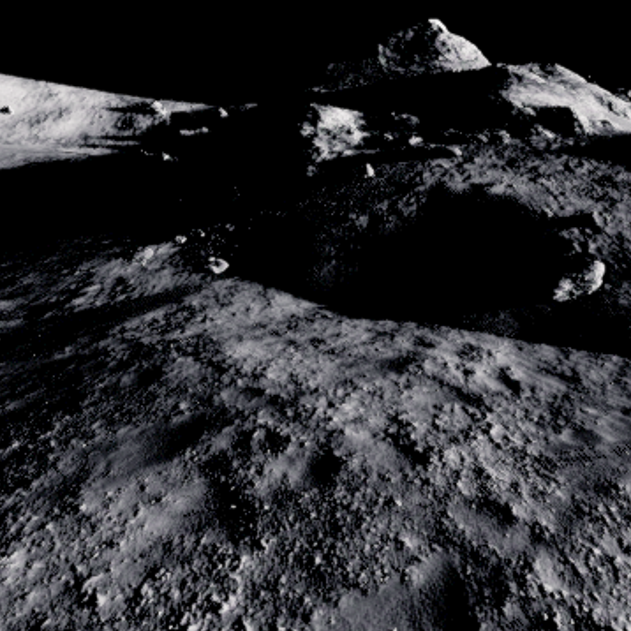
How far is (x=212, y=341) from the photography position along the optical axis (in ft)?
37.4

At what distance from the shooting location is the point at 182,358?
10.1 meters

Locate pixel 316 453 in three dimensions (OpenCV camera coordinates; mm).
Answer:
(29, 1668, 6605)

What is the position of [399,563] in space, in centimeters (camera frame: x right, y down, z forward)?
(77, 227, 485)

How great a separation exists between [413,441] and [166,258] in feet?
48.6

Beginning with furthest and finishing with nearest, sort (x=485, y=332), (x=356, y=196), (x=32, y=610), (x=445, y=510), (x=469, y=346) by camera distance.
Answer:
(x=356, y=196), (x=485, y=332), (x=469, y=346), (x=445, y=510), (x=32, y=610)

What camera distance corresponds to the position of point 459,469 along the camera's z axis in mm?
6134

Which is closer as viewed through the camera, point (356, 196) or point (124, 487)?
point (124, 487)

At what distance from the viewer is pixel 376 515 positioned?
549 cm

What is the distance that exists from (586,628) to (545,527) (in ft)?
3.70

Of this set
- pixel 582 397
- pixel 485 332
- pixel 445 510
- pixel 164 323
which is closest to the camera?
pixel 445 510

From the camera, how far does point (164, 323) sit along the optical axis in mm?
12940

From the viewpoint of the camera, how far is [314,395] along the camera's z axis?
8.12 meters

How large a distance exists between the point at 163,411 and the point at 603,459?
229 inches

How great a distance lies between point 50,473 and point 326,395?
11.6 ft

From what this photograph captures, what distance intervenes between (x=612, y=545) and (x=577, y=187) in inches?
828

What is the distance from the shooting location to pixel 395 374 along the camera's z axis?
9096mm

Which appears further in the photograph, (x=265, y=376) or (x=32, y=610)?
(x=265, y=376)

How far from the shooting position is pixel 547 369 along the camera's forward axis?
956cm

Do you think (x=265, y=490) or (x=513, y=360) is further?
(x=513, y=360)

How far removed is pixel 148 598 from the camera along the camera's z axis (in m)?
4.71

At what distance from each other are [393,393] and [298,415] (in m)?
1.60

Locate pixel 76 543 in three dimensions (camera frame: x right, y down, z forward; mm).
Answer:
(-2215, 2167, 5361)
